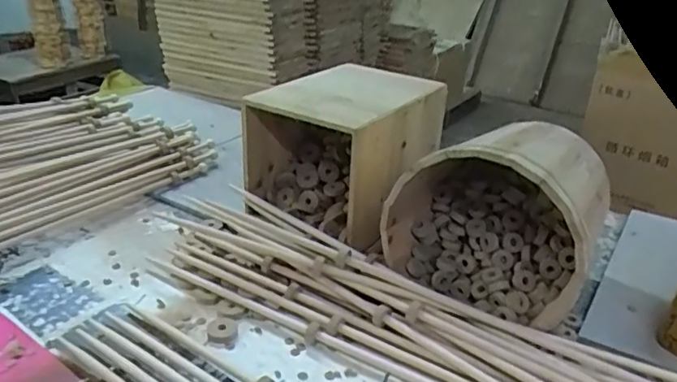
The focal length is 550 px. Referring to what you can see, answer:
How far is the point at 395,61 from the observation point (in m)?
1.819

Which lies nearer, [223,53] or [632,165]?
[223,53]

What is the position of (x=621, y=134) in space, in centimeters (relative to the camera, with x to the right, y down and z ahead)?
(101.6, -20.3, 198.7)

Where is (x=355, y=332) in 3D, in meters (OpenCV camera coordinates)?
(0.020, 0.160, 0.625)

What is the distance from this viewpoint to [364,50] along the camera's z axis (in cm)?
163.2

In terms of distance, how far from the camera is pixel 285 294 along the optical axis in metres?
0.682

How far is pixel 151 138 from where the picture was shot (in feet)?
3.373

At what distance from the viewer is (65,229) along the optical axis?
0.839m

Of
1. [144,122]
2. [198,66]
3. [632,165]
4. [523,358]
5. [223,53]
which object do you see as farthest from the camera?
[632,165]

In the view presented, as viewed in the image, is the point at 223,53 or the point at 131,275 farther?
the point at 223,53

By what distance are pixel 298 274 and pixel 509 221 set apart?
27.2cm

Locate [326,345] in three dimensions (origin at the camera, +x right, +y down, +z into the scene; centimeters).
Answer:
(-1.3, 17.5, 62.6)

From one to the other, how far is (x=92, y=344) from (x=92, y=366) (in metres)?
0.037

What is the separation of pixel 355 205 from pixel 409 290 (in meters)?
0.161

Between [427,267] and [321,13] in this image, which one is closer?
[427,267]

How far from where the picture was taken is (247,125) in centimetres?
77.0

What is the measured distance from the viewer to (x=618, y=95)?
193.9 cm

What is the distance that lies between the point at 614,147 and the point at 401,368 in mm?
1728

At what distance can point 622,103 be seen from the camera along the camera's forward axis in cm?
194.5

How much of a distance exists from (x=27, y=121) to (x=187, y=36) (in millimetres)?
612

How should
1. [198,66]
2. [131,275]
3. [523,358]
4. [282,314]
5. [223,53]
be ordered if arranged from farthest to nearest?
[198,66] → [223,53] → [131,275] → [282,314] → [523,358]

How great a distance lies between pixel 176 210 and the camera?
89.4 centimetres

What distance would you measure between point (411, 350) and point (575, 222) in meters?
0.222
